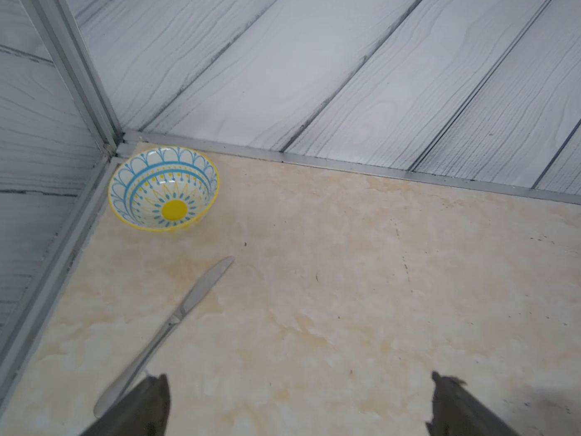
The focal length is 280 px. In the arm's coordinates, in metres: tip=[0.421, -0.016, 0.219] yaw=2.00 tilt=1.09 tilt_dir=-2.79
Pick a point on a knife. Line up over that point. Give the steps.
Knife: pixel (193, 298)
Spot straight below the gripper: (257, 418)
Gap right in the picture ≈ -0.077 m
Gap up in the picture ≈ 0.103 m
Picture right, in the arm's axes = (cos(yaw), sin(yaw)) = (cos(2.00), sin(2.00)) = (-0.416, 0.909)
Picture up, in the arm's axes = (-sin(yaw), cos(yaw)) = (-0.909, -0.416)
Move = gap right × picture right + gap up × picture up = -0.077 × (-0.416, 0.909) + 0.103 × (-0.909, -0.416) = (-0.062, -0.113) m
Goal = tip + move = (0.421, -0.016) + (-0.062, -0.113) = (0.359, -0.129) m
Distance to move = √((-0.062)² + (-0.113)²) = 0.129 m
Lined up already (within 0.02 m)? 0.129 ≥ 0.02, so no
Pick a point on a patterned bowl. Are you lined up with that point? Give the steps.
Patterned bowl: pixel (163, 189)
Spot straight below the gripper: (257, 418)
Gap right in the picture ≈ -0.140 m
Gap up in the picture ≈ 0.239 m
Picture right, in the arm's axes = (cos(yaw), sin(yaw)) = (cos(2.00), sin(2.00)) = (-0.416, 0.909)
Picture up, in the arm's axes = (-sin(yaw), cos(yaw)) = (-0.909, -0.416)
Move = gap right × picture right + gap up × picture up = -0.140 × (-0.416, 0.909) + 0.239 × (-0.909, -0.416) = (-0.159, -0.227) m
Goal = tip + move = (0.421, -0.016) + (-0.159, -0.227) = (0.262, -0.243) m
Distance to move = √((-0.159)² + (-0.227)²) = 0.277 m
Lined up (within 0.02 m)? 0.277 ≥ 0.02, so no
